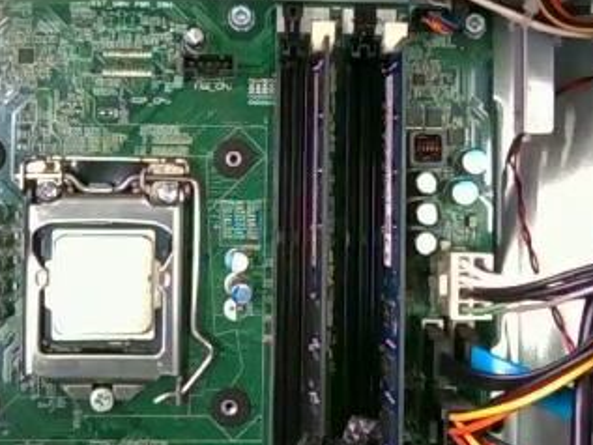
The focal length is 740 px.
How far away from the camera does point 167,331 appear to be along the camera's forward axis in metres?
0.221

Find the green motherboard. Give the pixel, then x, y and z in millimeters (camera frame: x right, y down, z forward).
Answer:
(144, 90), at (-46, -40, 223)

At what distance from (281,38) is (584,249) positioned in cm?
12.3

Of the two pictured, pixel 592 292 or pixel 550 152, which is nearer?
pixel 592 292

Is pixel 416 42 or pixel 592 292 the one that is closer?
pixel 592 292

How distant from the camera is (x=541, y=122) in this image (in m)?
0.236

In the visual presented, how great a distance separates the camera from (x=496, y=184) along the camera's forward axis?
0.785 feet

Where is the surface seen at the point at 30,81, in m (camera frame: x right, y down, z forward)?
(-0.080, -0.043, 0.221)

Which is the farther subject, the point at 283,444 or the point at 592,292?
the point at 283,444

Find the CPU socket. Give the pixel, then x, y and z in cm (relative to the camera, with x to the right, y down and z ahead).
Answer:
[105,287], at (-5.6, 1.9, 21.8)

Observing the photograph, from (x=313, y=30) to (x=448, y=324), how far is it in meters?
0.095

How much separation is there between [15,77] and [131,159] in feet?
0.144

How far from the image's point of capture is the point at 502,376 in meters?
0.191

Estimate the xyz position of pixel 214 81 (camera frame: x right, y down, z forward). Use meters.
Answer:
(-0.025, -0.043, 0.224)

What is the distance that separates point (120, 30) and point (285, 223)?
0.253ft

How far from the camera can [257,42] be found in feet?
0.736

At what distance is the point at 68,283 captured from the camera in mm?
218

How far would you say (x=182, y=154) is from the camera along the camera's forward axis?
22.5 cm

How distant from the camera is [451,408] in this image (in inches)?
8.30
